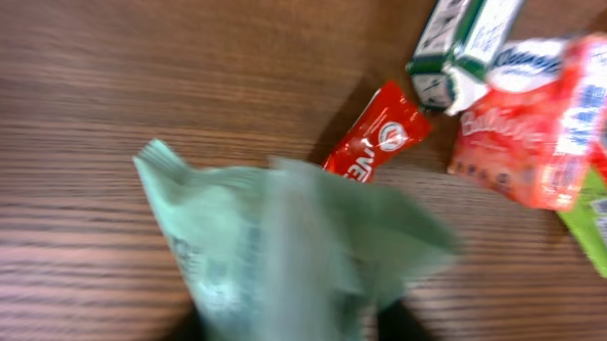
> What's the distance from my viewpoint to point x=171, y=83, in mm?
140 millimeters
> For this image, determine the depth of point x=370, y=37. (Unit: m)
0.157 meters
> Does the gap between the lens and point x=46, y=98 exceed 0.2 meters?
no
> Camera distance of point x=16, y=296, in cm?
14.6 centimeters
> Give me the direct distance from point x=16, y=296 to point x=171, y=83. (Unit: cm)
11.8 centimeters
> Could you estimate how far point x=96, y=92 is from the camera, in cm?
13.3 centimeters
